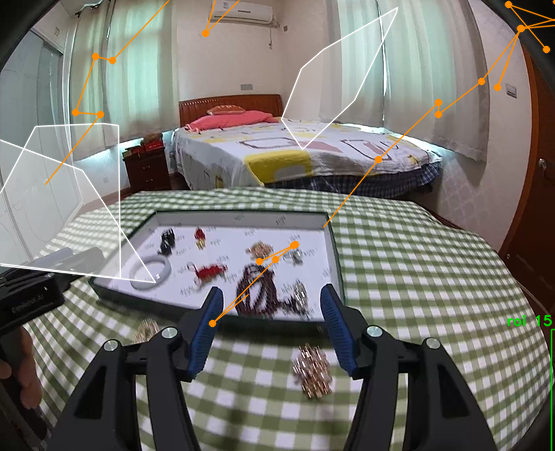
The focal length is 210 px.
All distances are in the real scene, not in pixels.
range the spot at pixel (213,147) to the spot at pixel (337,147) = 50.3 cm
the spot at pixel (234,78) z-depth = 213.1 cm
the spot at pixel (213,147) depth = 76.3 cm
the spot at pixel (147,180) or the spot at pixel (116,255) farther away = The spot at pixel (147,180)
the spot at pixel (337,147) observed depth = 79.2 cm
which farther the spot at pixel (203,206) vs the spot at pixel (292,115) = The spot at pixel (292,115)
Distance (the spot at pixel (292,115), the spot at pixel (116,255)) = 279.4 cm
